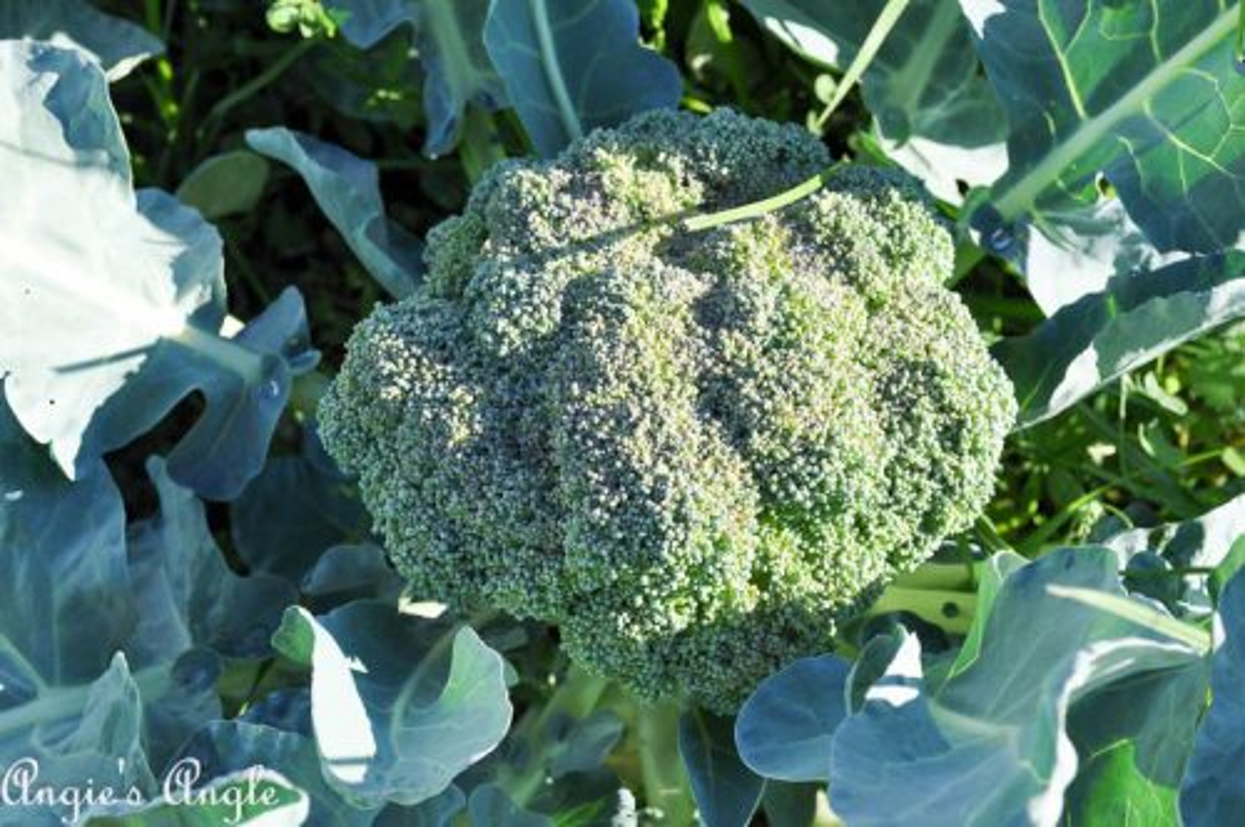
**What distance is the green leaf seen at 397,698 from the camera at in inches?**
26.6

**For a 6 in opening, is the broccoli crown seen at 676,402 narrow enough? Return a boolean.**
False

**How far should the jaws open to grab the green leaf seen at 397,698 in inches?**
2.5

